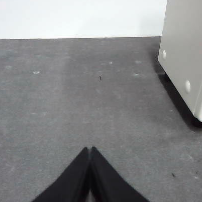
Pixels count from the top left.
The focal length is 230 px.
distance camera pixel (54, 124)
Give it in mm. It's roughly 346 millimetres from the lens.
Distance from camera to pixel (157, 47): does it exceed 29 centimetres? Yes.
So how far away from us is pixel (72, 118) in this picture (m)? Roughly 0.359 metres.
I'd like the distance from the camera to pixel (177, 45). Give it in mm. Estimated at 374 millimetres.
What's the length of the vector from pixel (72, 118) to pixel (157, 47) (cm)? 38.5 centimetres or so.
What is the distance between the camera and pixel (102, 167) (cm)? About 9.6 centimetres from the camera.
